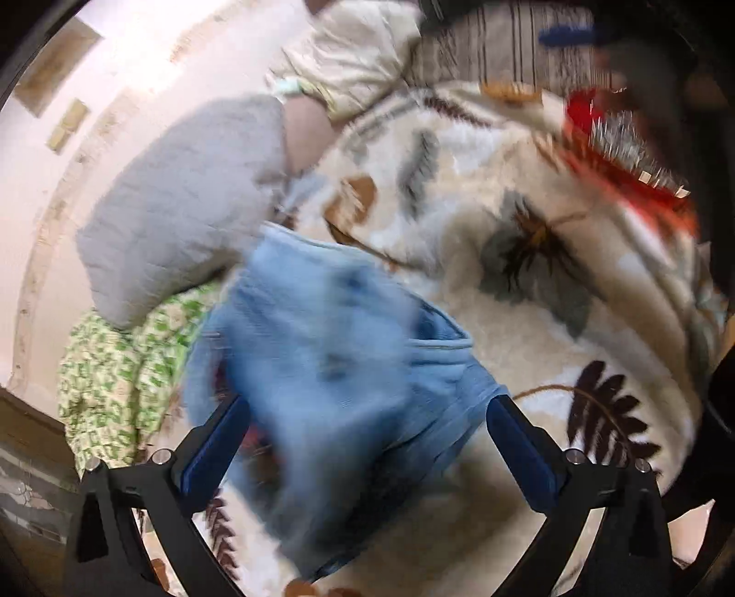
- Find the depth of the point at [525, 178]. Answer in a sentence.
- I'd estimate 0.220 m.
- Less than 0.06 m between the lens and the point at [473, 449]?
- No
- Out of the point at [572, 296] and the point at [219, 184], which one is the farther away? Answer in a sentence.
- The point at [219, 184] is the farther one.
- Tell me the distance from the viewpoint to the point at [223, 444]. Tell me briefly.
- Estimated at 0.081 m.
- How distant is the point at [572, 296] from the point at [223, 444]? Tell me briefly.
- About 0.207 m.
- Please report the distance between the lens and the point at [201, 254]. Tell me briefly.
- Close to 0.422 m.
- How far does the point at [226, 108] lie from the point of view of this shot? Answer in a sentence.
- I'd say 0.404 m.
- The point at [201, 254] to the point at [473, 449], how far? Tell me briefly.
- Around 0.482 m.
